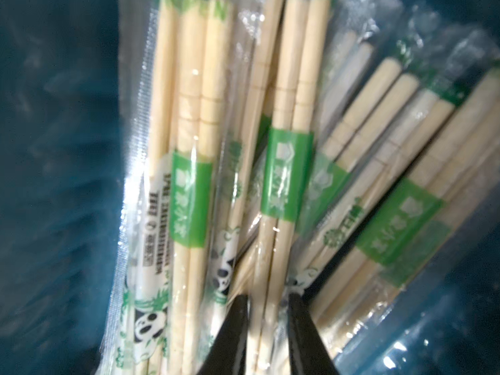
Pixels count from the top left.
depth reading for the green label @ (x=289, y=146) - 6.7 centimetres
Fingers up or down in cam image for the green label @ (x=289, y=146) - up
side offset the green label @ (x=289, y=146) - right by 0.6 centimetres
